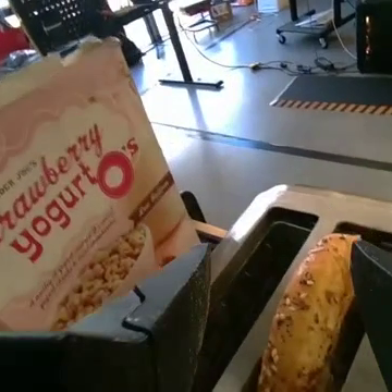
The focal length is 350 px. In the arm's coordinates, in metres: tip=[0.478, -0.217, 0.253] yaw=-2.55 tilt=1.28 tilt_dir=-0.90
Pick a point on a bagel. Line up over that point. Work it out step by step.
Bagel: at (313, 314)
Going straight down, the gripper lands at: (309, 355)
Offset right in the image ≈ 0.005 m
Offset up in the image ≈ 0.015 m
Image right, in the arm's axes = (cos(yaw), sin(yaw)) = (cos(-2.55), sin(-2.55)) = (-0.830, -0.558)
Image up, in the arm's axes = (-sin(yaw), cos(yaw)) = (0.558, -0.830)
Move = offset right · image right + offset up · image up = 0.005 · (-0.830, -0.558) + 0.015 · (0.558, -0.830) = (0.004, -0.015) m
Target = tip + move = (0.478, -0.217) + (0.004, -0.015) = (0.482, -0.232) m
Distance to move = √(0.004² + (-0.015)²) = 0.016 m
Already lined up (within 0.02 m)? 0.016 < 0.02, so yes
